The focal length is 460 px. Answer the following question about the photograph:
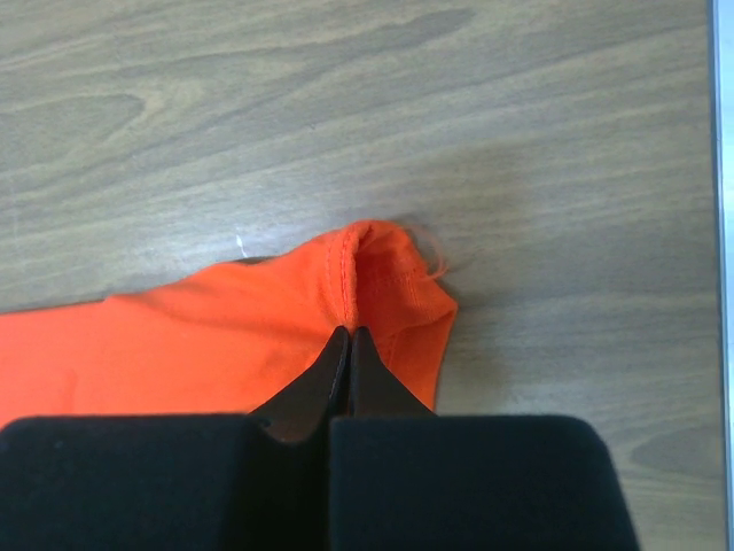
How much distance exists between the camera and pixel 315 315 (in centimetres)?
17.4

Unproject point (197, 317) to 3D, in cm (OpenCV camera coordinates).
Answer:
(-7.2, 1.6, 19.0)

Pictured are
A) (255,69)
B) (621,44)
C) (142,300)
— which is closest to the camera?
(621,44)

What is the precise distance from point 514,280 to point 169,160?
0.15 m

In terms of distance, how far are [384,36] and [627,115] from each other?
0.293 feet

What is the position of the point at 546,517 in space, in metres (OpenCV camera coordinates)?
(0.012, 0.016, 0.030)

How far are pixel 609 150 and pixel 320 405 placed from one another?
5.23 inches

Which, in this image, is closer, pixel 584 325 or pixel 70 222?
pixel 584 325

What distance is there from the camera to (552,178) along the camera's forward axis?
0.16 m

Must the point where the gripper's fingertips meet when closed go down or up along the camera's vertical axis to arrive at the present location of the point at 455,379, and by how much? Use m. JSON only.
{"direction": "down", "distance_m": 0.020}

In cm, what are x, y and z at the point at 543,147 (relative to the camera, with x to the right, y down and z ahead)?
(6.1, -4.6, 15.8)

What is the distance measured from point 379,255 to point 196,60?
11.0cm

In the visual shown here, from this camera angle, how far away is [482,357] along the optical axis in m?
0.17

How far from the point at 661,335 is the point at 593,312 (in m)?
0.02

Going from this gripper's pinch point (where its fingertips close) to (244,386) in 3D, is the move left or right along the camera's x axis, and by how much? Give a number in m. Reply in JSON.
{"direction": "left", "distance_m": 0.047}

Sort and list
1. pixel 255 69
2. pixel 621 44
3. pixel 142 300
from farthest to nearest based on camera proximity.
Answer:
pixel 142 300, pixel 255 69, pixel 621 44

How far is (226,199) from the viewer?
18.8 centimetres

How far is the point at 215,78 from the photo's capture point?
182mm

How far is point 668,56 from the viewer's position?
0.480ft

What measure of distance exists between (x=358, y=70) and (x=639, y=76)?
0.10 metres

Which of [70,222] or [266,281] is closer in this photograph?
[266,281]

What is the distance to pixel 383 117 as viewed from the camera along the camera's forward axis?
0.17 meters

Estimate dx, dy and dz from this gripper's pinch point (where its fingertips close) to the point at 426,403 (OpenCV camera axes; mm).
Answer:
(27, 29, 27)

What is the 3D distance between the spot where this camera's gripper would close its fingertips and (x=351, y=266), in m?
0.03

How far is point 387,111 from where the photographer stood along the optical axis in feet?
0.55

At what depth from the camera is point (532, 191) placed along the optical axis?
0.527ft
